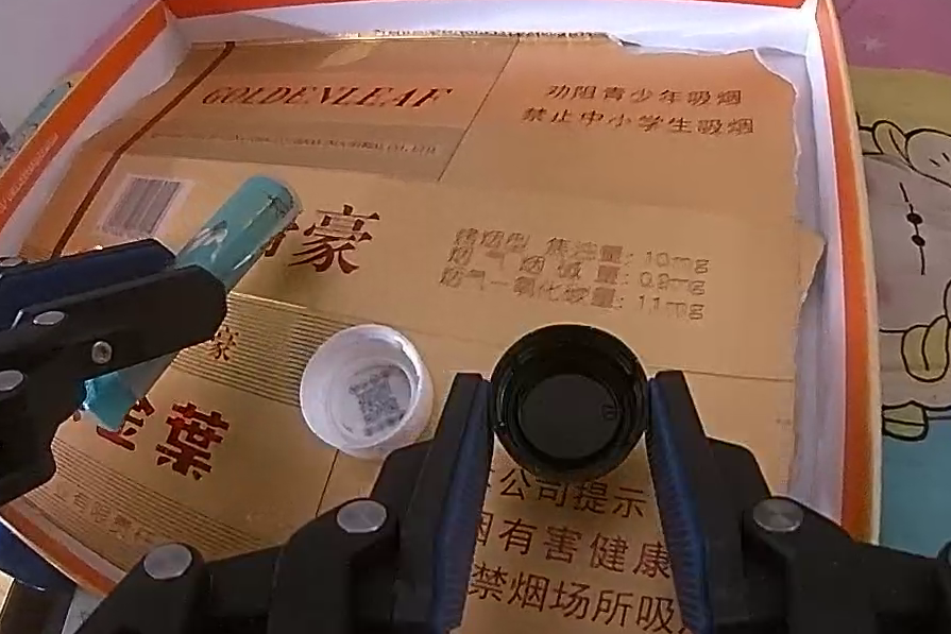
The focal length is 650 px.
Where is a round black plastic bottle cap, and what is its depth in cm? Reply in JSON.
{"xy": [570, 403], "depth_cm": 12.3}
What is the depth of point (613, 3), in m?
0.227
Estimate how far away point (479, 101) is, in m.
0.219
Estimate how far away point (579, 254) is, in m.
0.169
